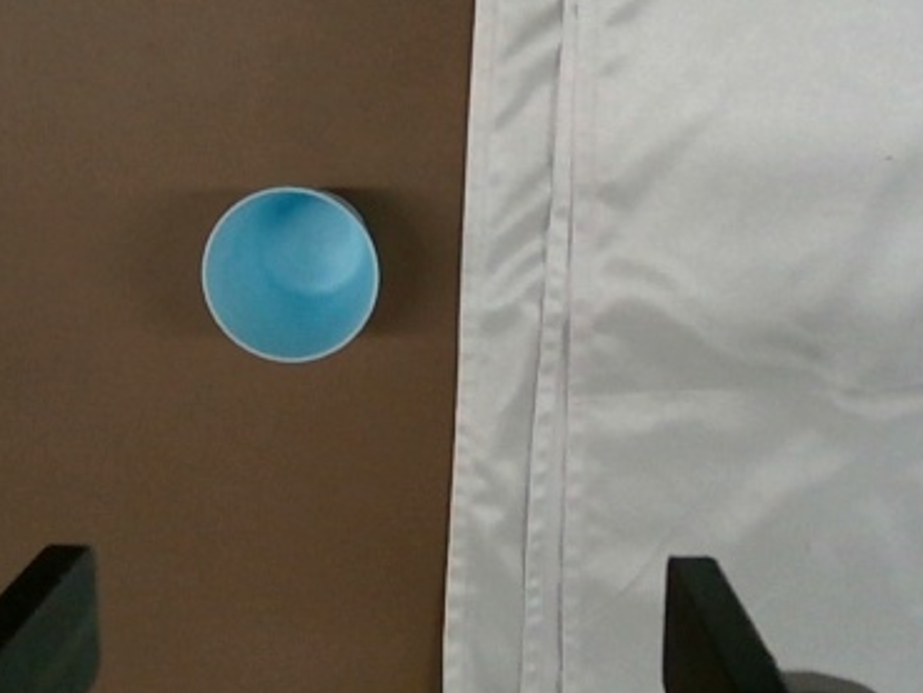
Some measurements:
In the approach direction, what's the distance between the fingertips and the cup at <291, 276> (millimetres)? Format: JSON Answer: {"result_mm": 337}
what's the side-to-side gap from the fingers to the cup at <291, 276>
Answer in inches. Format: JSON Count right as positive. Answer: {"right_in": -2.7}
